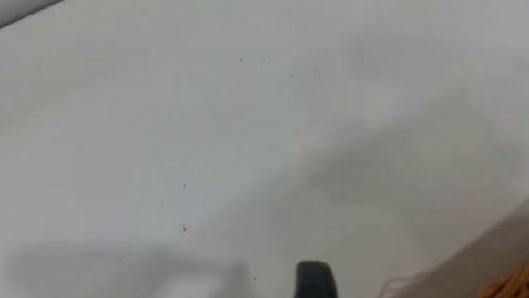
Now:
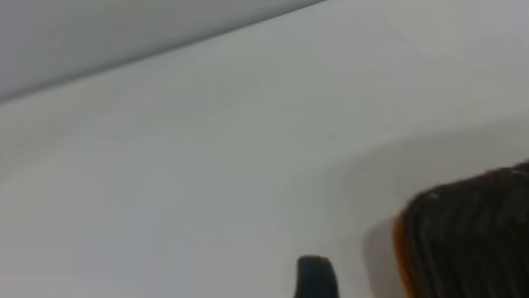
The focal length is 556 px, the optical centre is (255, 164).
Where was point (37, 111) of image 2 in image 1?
out of view
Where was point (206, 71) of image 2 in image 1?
out of view
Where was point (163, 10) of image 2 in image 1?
out of view
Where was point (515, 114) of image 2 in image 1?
[456, 110]
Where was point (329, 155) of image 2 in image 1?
[209, 228]
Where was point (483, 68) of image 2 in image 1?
[402, 46]
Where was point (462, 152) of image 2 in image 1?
[400, 183]
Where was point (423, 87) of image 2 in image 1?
[328, 87]
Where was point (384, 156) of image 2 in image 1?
[294, 212]
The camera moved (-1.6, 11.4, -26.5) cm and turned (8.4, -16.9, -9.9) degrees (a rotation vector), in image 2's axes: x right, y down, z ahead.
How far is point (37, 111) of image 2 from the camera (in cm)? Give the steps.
In image 1: out of view, so can't triangulate
Depth by eye ≈ 66.7 cm
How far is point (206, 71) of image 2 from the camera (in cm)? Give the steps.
In image 1: out of view, so can't triangulate
Depth by eye ≈ 68.1 cm
